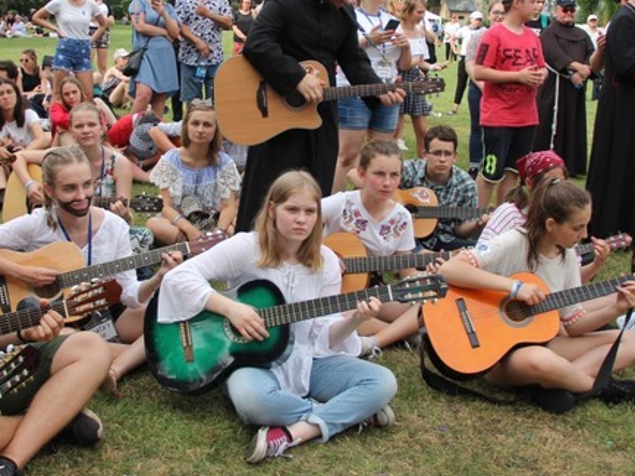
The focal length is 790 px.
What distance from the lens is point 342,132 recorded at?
6595mm

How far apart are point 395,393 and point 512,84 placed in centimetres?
333

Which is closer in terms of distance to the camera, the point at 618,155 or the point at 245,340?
the point at 245,340

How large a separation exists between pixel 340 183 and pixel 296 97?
2.01m

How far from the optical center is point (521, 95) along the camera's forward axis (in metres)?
6.22

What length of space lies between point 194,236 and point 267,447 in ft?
6.51

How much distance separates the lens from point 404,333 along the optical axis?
4473mm

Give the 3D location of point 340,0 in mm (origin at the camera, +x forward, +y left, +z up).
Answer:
(4608, -138, 1395)

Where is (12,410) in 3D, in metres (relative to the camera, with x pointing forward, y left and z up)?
(3.21, 1.25, -0.71)

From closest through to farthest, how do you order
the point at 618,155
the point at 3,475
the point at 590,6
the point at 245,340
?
the point at 3,475, the point at 245,340, the point at 618,155, the point at 590,6

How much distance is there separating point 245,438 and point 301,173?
3.91 ft

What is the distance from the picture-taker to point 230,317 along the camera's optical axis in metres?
3.38

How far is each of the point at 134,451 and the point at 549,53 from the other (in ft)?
21.0

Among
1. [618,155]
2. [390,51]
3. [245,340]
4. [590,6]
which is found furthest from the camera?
[590,6]

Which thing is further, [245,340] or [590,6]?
[590,6]

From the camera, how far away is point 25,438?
3.06m

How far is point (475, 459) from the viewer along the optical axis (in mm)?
3456

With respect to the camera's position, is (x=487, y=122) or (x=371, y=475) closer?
(x=371, y=475)

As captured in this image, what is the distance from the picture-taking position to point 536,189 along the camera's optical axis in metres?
4.05

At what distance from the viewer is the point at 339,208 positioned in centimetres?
459

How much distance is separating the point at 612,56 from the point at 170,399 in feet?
13.1

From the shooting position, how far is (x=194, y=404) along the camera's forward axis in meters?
3.75

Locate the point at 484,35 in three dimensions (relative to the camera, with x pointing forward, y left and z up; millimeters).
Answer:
(6226, -1303, 1584)
